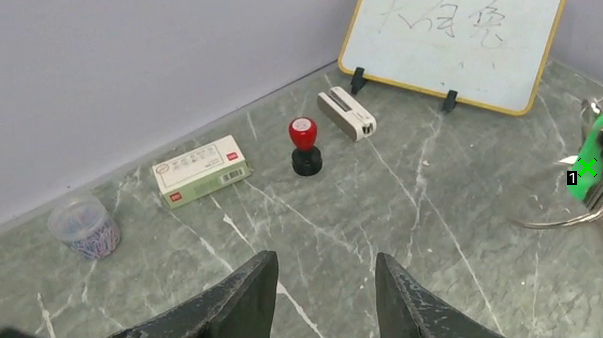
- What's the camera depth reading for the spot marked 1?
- Its depth is about 17 cm.
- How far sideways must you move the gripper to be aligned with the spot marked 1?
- Around 10 cm to the right.
